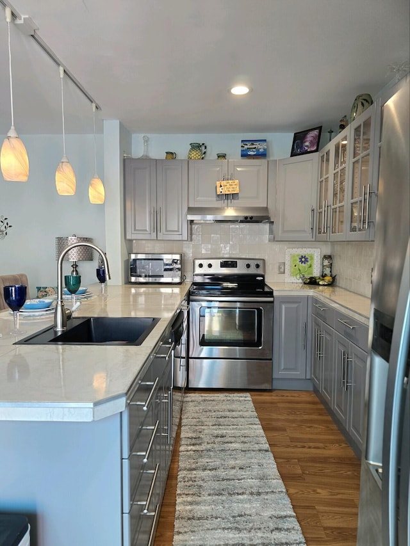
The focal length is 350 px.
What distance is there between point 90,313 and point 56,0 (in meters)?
1.53

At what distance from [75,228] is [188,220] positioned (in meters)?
1.24

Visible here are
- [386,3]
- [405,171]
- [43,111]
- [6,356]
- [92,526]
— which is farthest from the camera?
[43,111]

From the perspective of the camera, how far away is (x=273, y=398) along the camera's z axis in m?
3.01

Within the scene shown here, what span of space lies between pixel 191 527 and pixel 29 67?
278 cm

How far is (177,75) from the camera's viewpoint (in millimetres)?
2324

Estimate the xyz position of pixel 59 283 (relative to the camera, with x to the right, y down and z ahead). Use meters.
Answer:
(-0.65, 0.05, 1.54)

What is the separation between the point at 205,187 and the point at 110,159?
0.93m

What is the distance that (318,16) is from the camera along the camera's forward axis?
1709mm

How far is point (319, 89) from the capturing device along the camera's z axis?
254cm

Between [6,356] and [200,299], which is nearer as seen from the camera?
[6,356]

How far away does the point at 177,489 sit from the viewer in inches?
72.3

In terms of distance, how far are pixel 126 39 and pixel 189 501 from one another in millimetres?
2468

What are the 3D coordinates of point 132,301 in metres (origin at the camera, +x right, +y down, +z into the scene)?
(-0.50, 0.20, 2.40)

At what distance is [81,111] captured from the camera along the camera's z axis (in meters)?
2.95

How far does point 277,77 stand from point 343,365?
1976mm

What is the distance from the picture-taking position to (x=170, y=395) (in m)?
1.87

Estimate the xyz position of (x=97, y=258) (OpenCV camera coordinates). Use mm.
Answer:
(-1140, -157, 3695)

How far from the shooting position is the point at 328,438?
2357 millimetres

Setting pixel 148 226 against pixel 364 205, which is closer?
pixel 364 205

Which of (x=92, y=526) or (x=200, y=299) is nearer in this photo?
(x=92, y=526)

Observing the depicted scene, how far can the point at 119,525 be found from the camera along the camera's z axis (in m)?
0.94

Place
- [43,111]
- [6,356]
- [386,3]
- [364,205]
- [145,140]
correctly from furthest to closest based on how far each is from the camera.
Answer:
[145,140] > [43,111] > [364,205] > [386,3] > [6,356]
